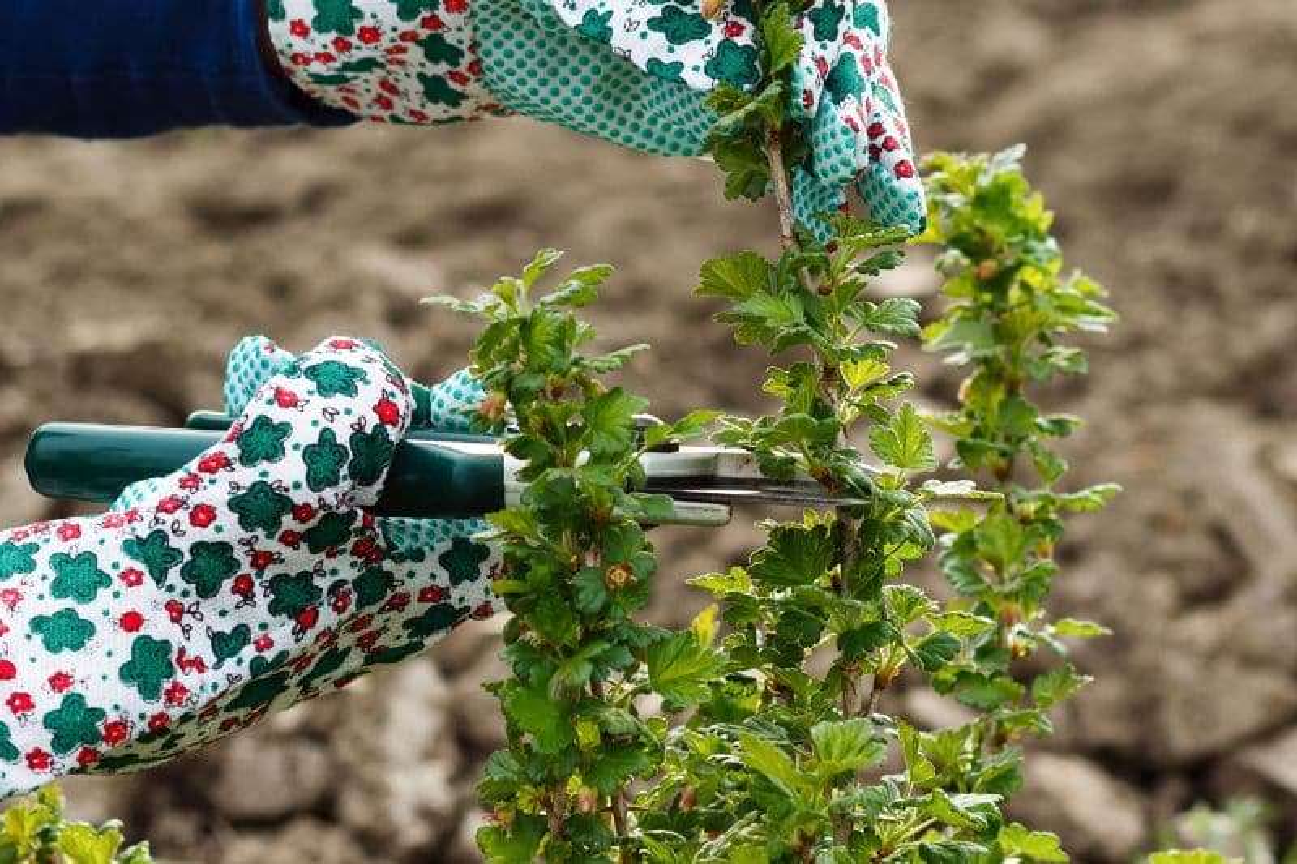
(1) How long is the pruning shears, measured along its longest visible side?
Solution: Roughly 21 cm.
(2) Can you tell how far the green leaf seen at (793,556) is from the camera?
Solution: 65 cm, roughly.
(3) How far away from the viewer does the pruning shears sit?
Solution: 66 cm from the camera.
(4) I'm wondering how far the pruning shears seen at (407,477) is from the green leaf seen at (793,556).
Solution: I'd say 10 cm.
